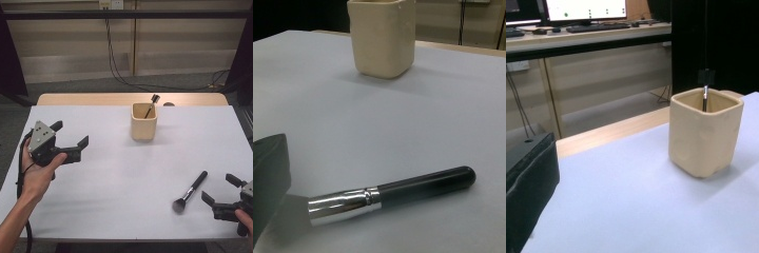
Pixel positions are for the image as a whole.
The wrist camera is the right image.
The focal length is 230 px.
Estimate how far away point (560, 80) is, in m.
1.435
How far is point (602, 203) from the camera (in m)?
0.299
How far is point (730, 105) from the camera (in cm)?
33.0
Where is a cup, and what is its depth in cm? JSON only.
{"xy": [704, 137], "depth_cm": 29.5}
